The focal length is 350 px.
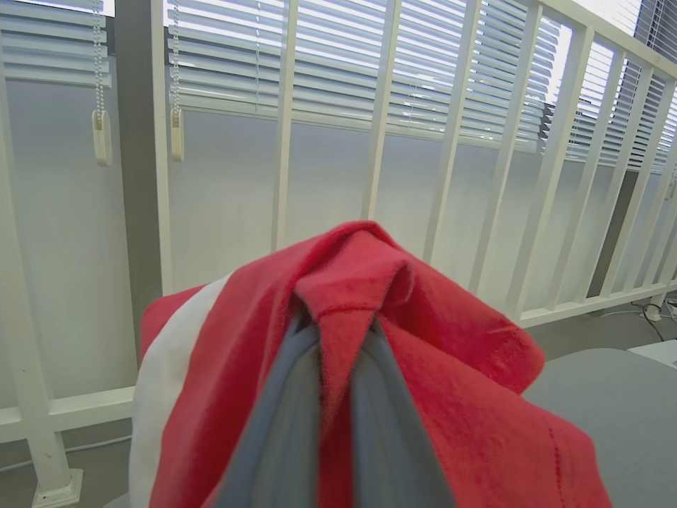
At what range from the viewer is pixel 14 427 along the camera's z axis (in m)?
0.518

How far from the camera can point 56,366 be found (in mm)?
584

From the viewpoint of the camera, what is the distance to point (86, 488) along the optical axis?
53.8 cm

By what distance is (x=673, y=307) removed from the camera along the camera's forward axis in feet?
5.430

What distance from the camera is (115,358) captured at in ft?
2.042

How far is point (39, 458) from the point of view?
1.813ft

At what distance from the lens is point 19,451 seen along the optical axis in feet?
1.854

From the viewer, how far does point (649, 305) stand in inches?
64.02

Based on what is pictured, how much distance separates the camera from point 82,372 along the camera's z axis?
1.983ft
